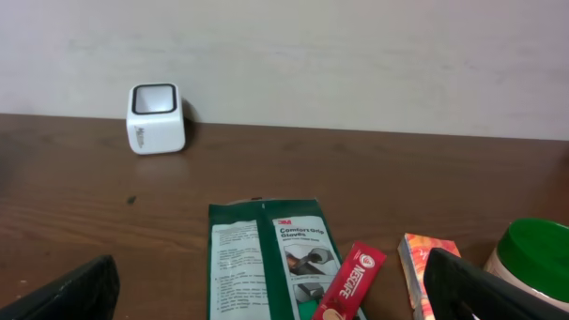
1. Which way should the end effector shift to line up with the thin red stick sachet, left or right?
Options: right | left
right
2. Looking at the fingertips, which is closer: the package at (273,254) or the round green lid?
Options: the round green lid | the package
the package
3. How far forward is the thin red stick sachet, measured from the fingertips along where the gripper points?
Options: 104 mm | 67 mm
104 mm
4. how far is the thin red stick sachet off the gripper line vertically in the hand cam
Options: down by 136 mm | up by 136 mm
down by 136 mm
